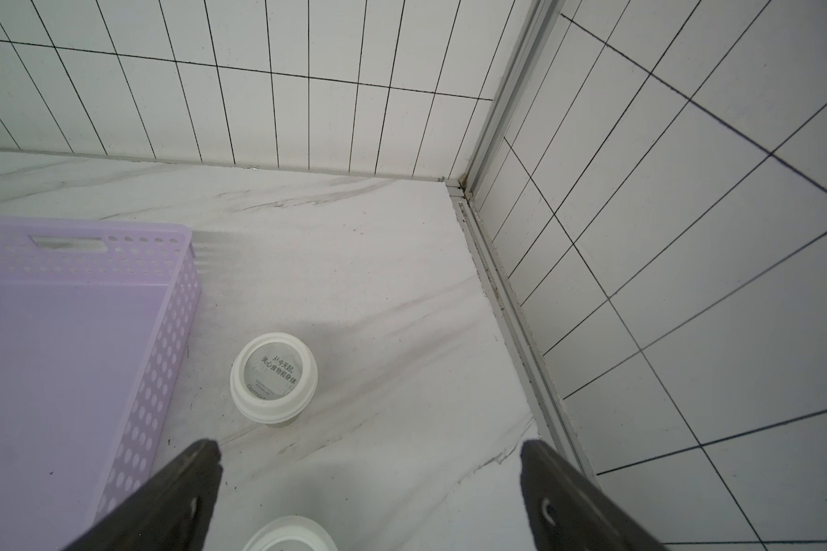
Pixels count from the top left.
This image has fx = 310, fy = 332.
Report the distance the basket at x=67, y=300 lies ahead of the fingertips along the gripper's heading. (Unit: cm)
23.7 cm
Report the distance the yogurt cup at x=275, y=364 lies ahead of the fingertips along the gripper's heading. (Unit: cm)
15.3 cm
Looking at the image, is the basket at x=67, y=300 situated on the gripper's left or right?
left
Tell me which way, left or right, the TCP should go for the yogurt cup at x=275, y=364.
left
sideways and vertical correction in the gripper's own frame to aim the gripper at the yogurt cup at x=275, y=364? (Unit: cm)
8.6 cm to the left, then 10.0 cm down
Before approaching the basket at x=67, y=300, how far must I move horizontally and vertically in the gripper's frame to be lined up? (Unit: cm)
34.2 cm to the left, then 8.9 cm down
